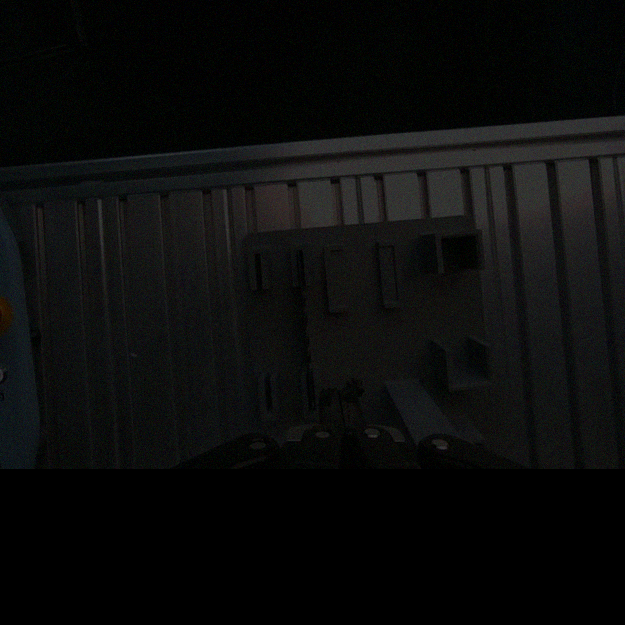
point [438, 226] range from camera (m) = 0.35
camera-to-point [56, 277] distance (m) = 0.36
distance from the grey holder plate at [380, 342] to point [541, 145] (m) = 0.23
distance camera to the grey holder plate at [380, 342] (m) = 0.35
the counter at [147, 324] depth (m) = 0.35
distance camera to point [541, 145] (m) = 0.36
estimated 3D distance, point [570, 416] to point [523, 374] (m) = 0.06
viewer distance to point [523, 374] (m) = 0.35
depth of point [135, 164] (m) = 0.36
